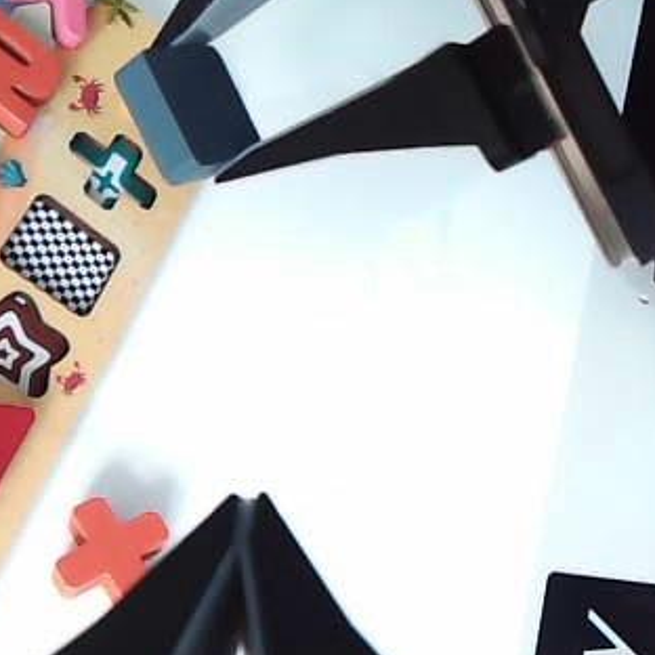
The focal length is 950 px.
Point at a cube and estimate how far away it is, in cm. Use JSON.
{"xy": [189, 110], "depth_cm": 21.3}
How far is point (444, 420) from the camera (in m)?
0.336
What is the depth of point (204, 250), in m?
0.323
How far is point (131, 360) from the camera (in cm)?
29.3
